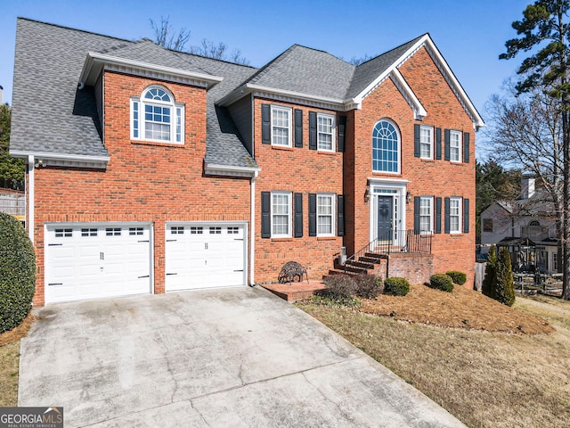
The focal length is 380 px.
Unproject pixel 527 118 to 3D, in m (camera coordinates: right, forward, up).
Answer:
(15.89, 24.84, 6.27)

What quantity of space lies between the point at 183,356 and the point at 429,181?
45.7 feet

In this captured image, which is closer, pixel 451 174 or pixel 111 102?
pixel 111 102

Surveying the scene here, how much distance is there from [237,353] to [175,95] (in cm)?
849

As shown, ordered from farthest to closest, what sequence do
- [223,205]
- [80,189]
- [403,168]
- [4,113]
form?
1. [4,113]
2. [403,168]
3. [223,205]
4. [80,189]

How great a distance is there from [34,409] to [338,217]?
39.2 feet

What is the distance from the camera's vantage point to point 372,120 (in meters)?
15.9

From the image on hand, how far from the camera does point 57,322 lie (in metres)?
9.47

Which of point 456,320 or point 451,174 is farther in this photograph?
point 451,174

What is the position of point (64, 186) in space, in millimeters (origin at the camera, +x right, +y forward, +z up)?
(-6298, 10844, 776)

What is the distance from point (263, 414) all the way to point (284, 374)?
133 cm

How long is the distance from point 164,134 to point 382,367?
31.0 ft

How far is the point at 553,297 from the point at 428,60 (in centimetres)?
1578

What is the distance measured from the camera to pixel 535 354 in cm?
1021

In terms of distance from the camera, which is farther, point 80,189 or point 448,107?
point 448,107

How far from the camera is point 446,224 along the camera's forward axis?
18.3 m

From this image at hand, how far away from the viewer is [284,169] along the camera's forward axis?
14.6m

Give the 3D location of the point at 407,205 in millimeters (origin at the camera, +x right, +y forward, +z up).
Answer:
(5485, 17000, 379)

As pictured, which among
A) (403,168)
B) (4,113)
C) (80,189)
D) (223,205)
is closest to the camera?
(80,189)

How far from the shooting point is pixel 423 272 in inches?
607

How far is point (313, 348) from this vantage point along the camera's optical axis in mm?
8750

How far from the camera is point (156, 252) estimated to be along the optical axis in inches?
479

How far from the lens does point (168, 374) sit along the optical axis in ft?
23.7
